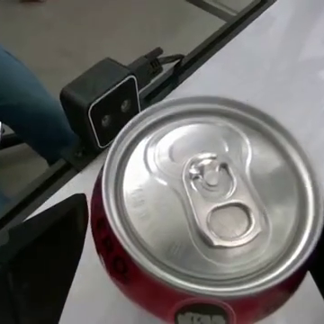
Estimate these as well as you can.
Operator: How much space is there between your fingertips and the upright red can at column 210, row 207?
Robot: approx. 1.2 in
